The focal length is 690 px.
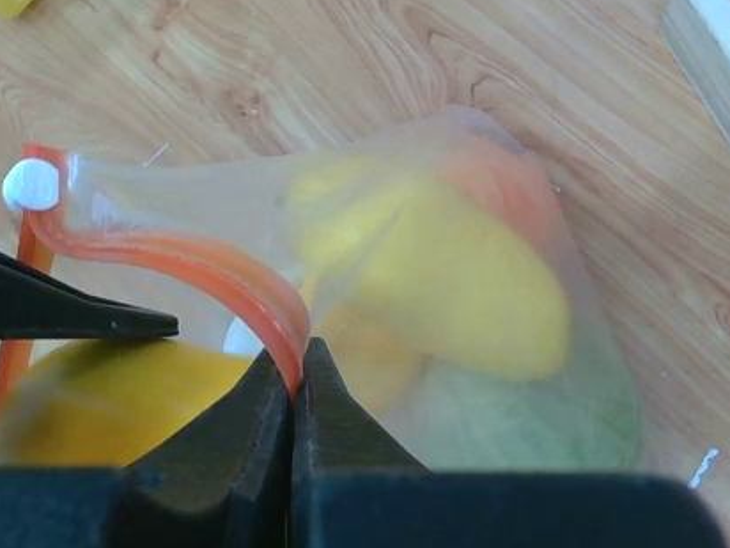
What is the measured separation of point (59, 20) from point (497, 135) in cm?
30.2

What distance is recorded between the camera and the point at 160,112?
422 millimetres

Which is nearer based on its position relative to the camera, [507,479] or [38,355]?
[507,479]

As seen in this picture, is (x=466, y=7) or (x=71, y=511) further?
(x=466, y=7)

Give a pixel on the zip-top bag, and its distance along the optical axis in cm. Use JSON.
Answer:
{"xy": [475, 153], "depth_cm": 36.4}

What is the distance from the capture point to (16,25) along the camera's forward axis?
1.494 feet

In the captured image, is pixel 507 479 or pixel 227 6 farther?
pixel 227 6

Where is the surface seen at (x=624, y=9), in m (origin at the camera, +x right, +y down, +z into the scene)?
(0.137, -0.139, 0.367)

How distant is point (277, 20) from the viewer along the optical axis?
41.1cm

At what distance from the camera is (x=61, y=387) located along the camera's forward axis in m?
0.206

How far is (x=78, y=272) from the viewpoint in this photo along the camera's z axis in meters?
0.406

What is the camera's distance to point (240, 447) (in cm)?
8.5

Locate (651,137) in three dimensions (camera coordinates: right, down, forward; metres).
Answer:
(0.146, -0.070, 0.357)

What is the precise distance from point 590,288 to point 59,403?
256 mm

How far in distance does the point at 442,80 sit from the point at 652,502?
371 millimetres

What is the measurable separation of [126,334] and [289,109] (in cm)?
23.8

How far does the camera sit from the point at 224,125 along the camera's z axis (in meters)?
0.411

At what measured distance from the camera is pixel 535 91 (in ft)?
1.221

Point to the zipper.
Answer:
(192, 259)
